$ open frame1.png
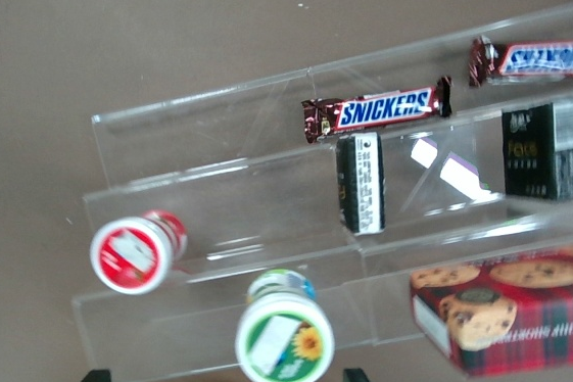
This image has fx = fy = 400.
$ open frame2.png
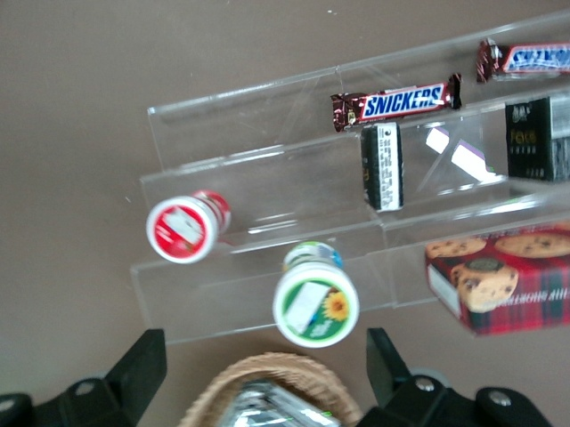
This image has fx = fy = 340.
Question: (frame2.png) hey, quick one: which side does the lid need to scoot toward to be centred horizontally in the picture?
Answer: right

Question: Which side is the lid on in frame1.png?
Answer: left

